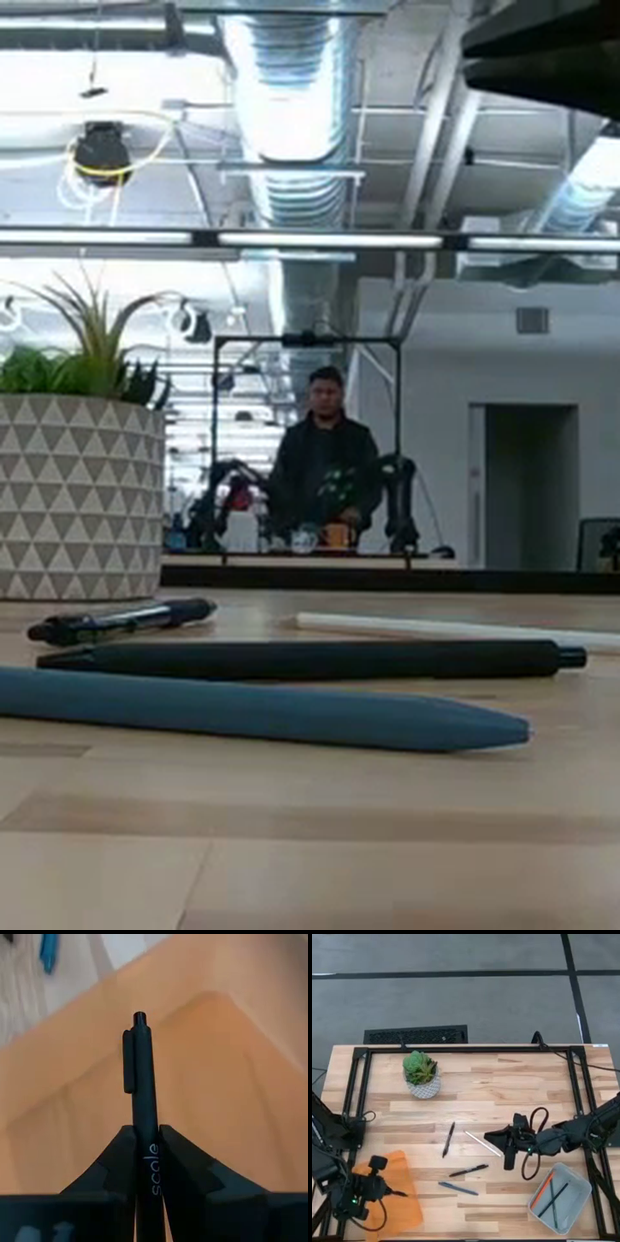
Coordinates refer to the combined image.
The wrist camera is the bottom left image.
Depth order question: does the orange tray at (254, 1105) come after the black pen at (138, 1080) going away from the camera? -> Yes.
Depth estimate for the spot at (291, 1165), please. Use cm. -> 18.7 cm.
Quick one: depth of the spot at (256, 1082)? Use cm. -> 20.2 cm.
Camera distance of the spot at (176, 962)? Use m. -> 0.224 m.
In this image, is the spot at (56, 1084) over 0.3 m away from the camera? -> No.
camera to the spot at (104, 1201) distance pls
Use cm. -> 3.5 cm.
